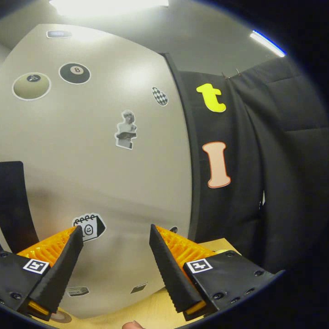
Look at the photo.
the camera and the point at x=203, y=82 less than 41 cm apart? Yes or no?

No.

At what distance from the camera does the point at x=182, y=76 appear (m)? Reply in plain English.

Measured from the camera, the point at x=182, y=76 is 0.904 m away.

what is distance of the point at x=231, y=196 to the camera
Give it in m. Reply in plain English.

Measured from the camera, the point at x=231, y=196 is 0.856 m away.

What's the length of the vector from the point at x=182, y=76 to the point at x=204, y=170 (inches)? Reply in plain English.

The 3D distance between the point at x=182, y=76 and the point at x=204, y=170 comes to 30.0 in.

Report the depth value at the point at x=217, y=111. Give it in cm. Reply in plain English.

The camera is separated from the point at x=217, y=111 by 90.6 cm.

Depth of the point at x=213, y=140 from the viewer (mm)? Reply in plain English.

The depth of the point at x=213, y=140 is 868 mm.

